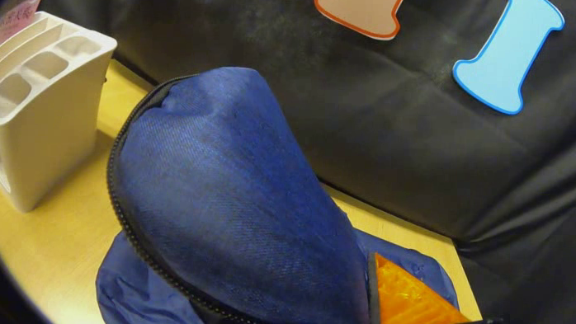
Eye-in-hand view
I need to know which of the spot at pixel (419, 231) and the spot at pixel (394, 98) is farther from the camera. spot at pixel (419, 231)
Camera-to-spot at pixel (450, 264) range in centimeters? Leave out the unit. 44.2
Between the spot at pixel (508, 108) and the spot at pixel (199, 18), which is at greater depth? spot at pixel (199, 18)
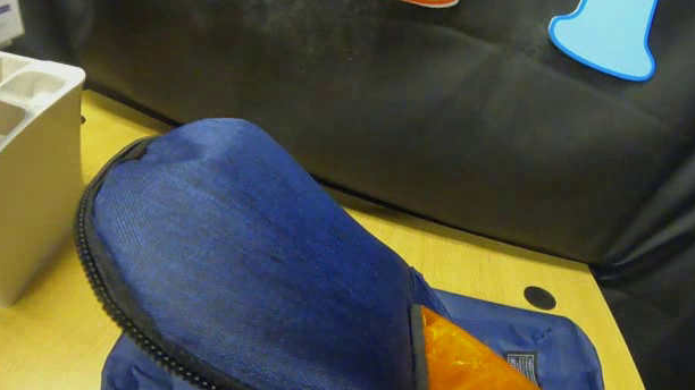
I need to know which of the spot at pixel (144, 64) and the spot at pixel (472, 2) is farther from the camera. spot at pixel (144, 64)
Camera-to-spot at pixel (668, 104) range in centimeters? Leave out the unit. 34.4
Between the spot at pixel (166, 116) and the spot at pixel (527, 86), which is at greater depth? spot at pixel (166, 116)
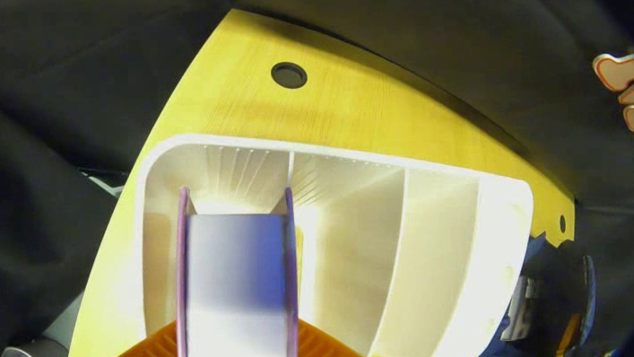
I need to know which of the spot at pixel (458, 121) and the spot at pixel (324, 202) is farther from the camera. spot at pixel (458, 121)
Camera-to-spot at pixel (396, 73) range in centimeters? Leave out the unit. 50.1
Between the spot at pixel (352, 93) and the spot at pixel (39, 329), which is at greater depth? spot at pixel (39, 329)
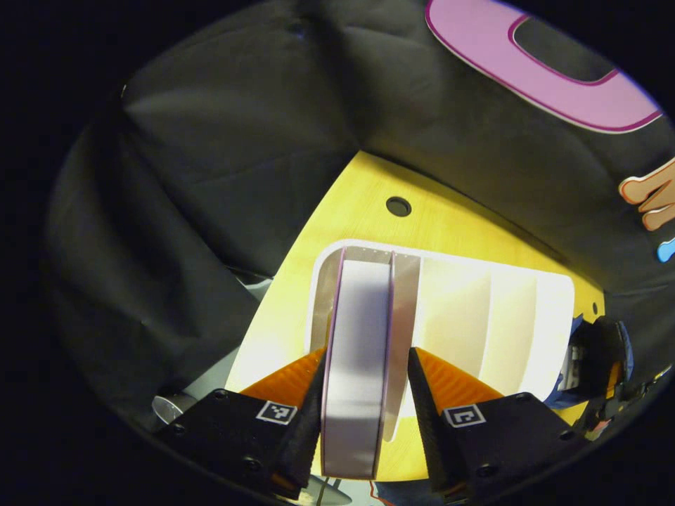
I need to know which of the spot at pixel (296, 194) and the spot at pixel (391, 126) is farther from the camera. spot at pixel (296, 194)
Camera-to-spot at pixel (209, 190) range in centimeters? Leave out the unit. 40.6
Between the spot at pixel (242, 234) and the spot at pixel (404, 126), which is at greater depth? spot at pixel (242, 234)
